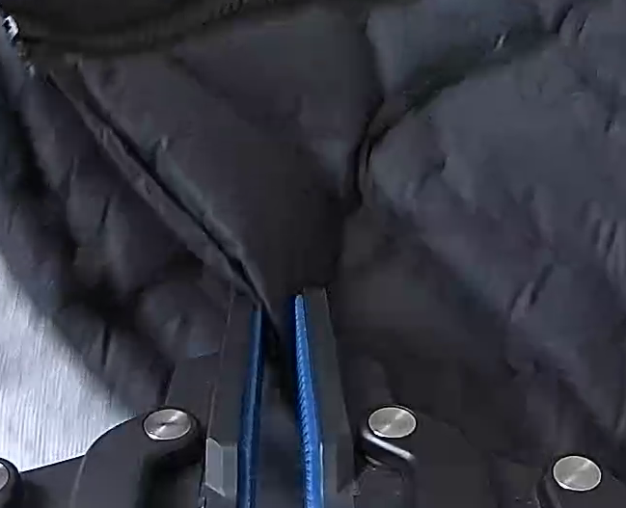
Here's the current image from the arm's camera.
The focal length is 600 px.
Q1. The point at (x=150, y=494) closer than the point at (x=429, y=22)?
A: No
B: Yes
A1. B

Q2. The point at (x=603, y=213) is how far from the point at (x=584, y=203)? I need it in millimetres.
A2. 7 millimetres

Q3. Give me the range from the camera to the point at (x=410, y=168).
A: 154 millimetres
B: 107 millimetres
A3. A

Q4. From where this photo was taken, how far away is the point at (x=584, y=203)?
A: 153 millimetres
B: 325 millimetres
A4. A

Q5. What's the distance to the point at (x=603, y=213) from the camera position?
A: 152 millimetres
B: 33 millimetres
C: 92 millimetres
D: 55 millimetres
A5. A

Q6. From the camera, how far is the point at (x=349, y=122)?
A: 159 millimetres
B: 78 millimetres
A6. A

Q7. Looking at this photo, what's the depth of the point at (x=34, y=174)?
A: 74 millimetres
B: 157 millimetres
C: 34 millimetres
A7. B

